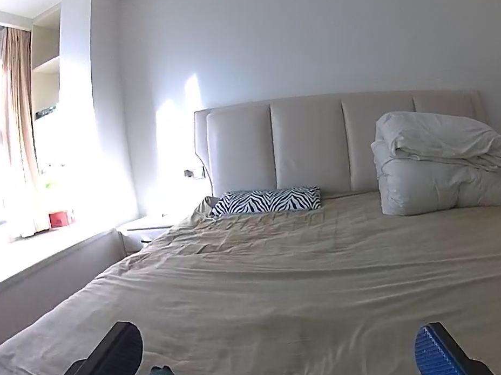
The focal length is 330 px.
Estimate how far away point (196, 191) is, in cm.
233.5
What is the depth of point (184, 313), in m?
0.74
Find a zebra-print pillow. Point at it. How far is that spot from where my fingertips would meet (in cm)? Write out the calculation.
Where the fingertips would meet: at (281, 321), depth ≈ 12.9 cm
Zebra-print pillow: at (266, 202), depth ≈ 183.7 cm
Ahead = object depth - fingertip depth = 183.7 - 12.9 = 170.8 cm
Right of the fingertips ≈ -7.0 cm
Down from the fingertips ≈ -19.0 cm
Total distance = √(ahead² + right² + down²) = √(170.8² + (-7.0)² + (-19.0)²) = 172.0 cm
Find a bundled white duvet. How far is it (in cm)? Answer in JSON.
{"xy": [441, 168], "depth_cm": 119.5}
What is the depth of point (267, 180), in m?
2.05
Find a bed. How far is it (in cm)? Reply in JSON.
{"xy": [369, 292], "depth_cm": 73.0}
